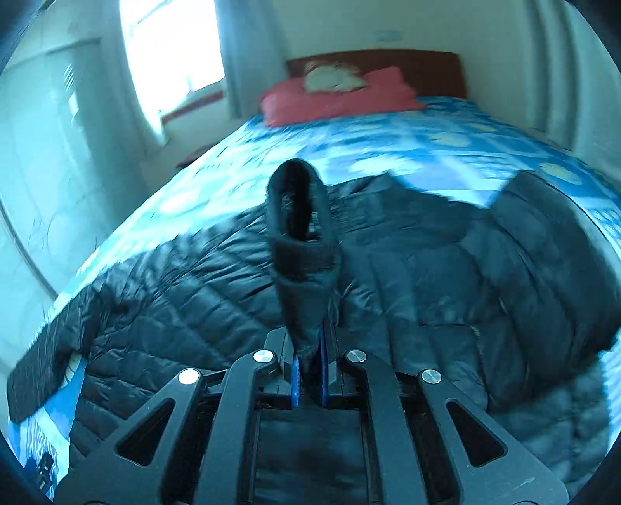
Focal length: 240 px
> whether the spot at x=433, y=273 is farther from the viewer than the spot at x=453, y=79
No.
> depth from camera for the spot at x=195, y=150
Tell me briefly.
Maybe 1604 millimeters.
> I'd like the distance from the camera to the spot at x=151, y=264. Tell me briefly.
Somewhere near 272 millimeters.
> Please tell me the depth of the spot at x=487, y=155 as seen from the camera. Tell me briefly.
419 millimeters.
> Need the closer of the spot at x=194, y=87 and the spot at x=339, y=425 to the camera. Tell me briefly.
Should be the spot at x=339, y=425.
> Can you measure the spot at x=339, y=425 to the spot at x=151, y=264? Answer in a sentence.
They're about 293 millimeters apart.
